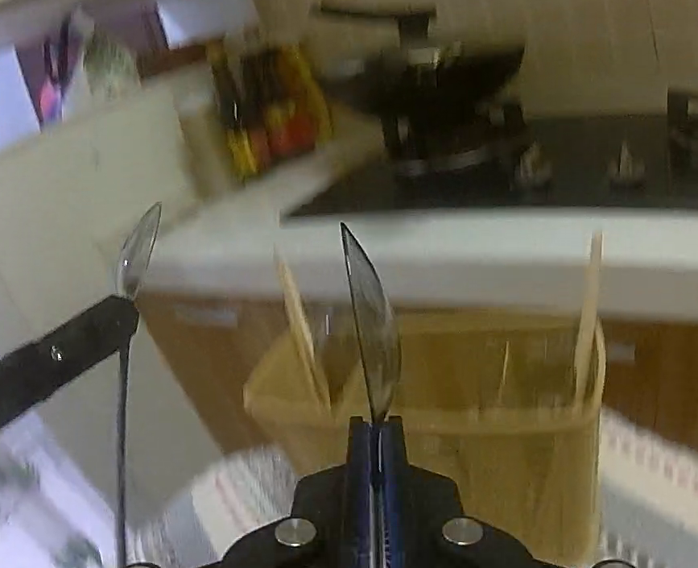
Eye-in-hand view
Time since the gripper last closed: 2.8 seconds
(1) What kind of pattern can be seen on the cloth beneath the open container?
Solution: The cloth has a striped pattern.
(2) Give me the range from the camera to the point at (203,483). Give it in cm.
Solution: The point at (203,483) sits about 43 cm away.
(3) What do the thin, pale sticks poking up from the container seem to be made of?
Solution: Wood or bamboo
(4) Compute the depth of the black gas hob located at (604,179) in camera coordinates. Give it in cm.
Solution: Estimated at 46 cm.
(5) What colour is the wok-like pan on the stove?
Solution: The pan is black.
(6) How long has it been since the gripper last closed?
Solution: 2.8 seconds
